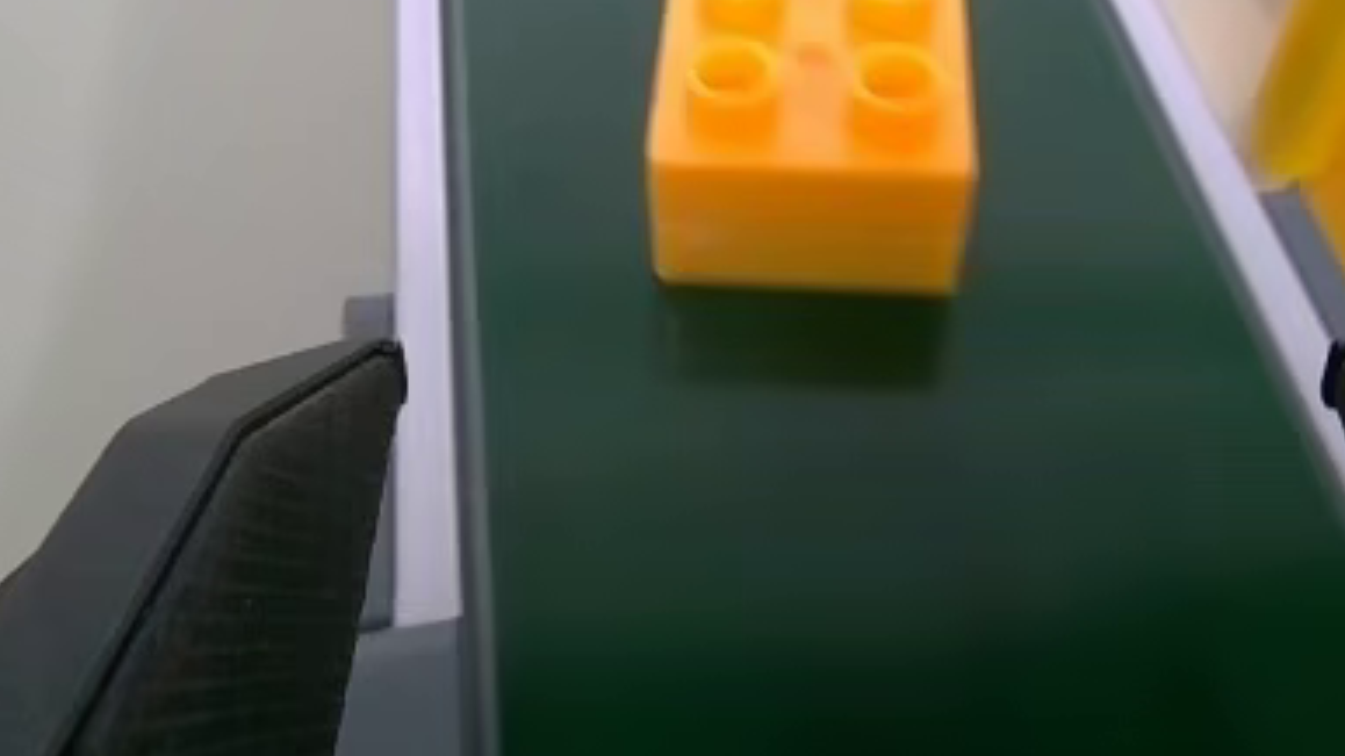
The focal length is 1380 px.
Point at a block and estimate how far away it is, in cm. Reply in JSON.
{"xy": [817, 74], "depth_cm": 13.3}
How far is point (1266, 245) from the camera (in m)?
0.143
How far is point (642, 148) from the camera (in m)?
0.151
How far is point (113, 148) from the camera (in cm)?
24.5
